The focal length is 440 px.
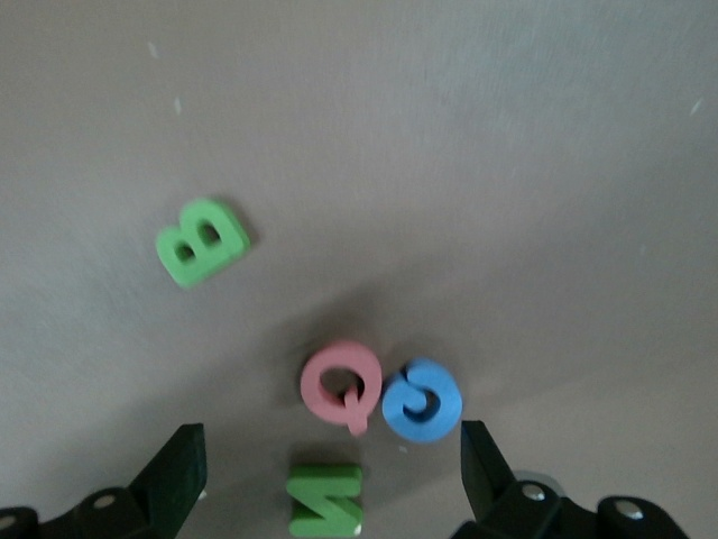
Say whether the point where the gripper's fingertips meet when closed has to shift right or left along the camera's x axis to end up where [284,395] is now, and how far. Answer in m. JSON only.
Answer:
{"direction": "left", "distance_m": 0.021}

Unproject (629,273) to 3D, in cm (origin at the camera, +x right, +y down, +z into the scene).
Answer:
(10.3, 0.1, 16.5)

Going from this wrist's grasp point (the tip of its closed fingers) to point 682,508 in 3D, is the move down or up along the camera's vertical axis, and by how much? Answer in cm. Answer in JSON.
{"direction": "down", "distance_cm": 4.2}

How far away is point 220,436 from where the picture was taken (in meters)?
0.185

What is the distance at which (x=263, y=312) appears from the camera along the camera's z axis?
0.173 meters

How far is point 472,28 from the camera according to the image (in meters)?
0.149

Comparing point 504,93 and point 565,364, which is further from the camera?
point 565,364

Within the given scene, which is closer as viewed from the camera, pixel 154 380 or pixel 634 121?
pixel 634 121

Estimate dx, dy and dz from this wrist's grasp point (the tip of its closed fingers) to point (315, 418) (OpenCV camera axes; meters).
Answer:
(-0.008, 0.002, 0.018)

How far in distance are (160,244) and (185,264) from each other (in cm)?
1.2

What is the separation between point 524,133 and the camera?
15.6 centimetres

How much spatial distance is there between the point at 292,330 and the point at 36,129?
121 millimetres

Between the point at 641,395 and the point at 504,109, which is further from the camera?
the point at 641,395

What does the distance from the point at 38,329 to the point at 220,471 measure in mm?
96

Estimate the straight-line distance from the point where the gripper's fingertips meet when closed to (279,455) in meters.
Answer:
0.038

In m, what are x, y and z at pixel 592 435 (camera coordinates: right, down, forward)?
(0.096, 0.068, 0.180)

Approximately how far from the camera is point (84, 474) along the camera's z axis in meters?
0.190

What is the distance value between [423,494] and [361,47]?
181 millimetres

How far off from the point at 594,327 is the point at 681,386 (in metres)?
0.045

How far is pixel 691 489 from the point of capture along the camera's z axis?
0.602 ft

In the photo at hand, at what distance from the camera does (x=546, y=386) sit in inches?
6.92

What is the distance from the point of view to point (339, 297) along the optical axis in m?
0.170

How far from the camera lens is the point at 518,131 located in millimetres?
156

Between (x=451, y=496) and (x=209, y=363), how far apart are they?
0.119 metres

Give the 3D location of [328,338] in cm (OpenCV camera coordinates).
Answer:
(-1.3, 2.7, 17.4)
